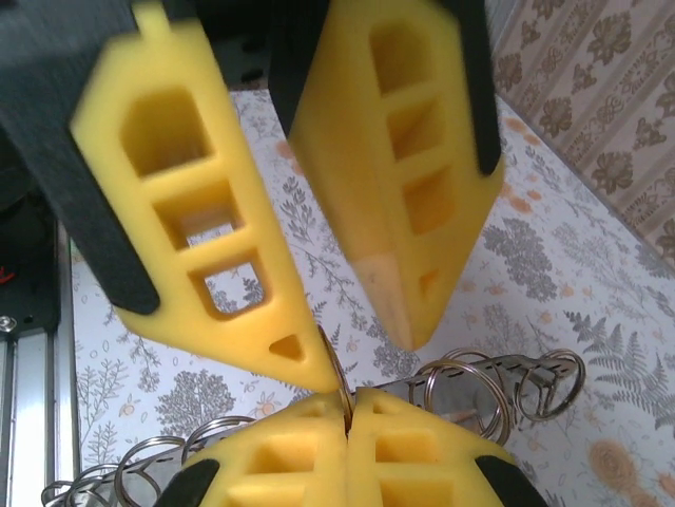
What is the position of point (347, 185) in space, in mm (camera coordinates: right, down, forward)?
(1, -14, 86)

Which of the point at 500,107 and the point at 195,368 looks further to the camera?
the point at 500,107

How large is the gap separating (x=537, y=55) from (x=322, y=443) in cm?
83.8

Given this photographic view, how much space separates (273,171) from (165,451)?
34.4cm

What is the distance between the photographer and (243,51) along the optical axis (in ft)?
0.318

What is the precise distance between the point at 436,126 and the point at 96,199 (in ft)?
0.177

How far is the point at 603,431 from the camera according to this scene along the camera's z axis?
1.311ft

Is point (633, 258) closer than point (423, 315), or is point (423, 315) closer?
point (423, 315)

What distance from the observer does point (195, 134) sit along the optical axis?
6.3 cm

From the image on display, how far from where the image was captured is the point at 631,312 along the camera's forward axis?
0.499 m

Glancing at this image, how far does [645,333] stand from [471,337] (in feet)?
0.746

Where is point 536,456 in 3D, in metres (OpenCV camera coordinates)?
(0.179, 0.186, 0.373)

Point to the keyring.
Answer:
[344, 392]

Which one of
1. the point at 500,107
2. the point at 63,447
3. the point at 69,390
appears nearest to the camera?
the point at 63,447

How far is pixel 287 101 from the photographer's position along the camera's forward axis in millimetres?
105

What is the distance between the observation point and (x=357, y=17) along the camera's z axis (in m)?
0.062

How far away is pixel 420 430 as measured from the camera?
0.233ft

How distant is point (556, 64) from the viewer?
2.277 ft
